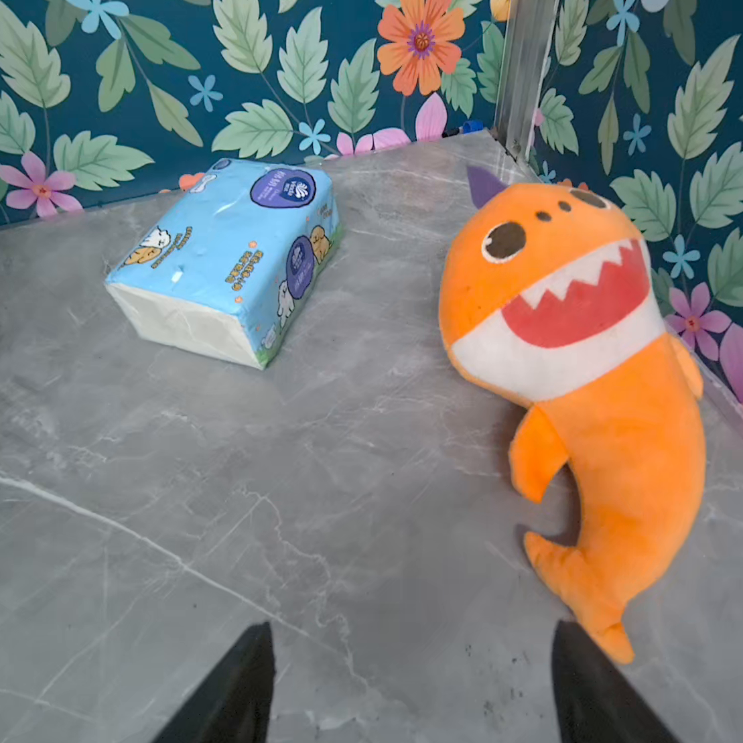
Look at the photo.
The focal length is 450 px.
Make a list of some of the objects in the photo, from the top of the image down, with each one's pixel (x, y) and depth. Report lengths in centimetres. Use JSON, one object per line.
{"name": "blue tissue pack", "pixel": [224, 274], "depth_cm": 26.9}
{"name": "orange shark plush toy", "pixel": [548, 306], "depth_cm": 21.6}

